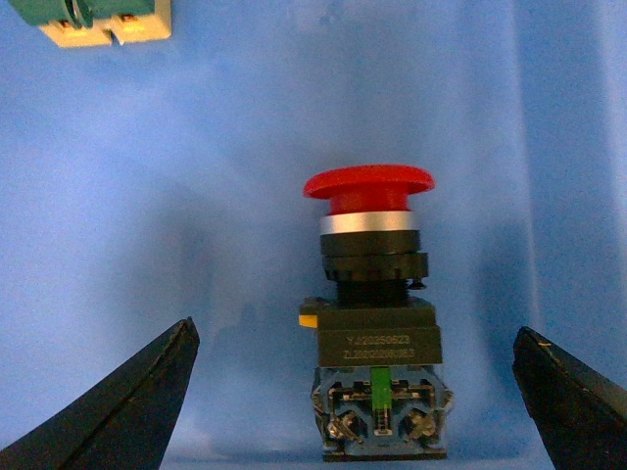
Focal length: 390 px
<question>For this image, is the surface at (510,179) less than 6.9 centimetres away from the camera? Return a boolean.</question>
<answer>False</answer>
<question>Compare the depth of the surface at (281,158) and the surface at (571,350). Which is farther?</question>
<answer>surface at (281,158)</answer>
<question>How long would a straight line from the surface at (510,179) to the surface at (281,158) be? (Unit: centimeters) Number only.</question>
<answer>8.0</answer>
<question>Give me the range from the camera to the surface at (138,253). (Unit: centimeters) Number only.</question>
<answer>13.7</answer>
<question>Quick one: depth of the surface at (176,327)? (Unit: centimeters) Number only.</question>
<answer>9.3</answer>
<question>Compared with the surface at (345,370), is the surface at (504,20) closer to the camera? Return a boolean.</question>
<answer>False</answer>
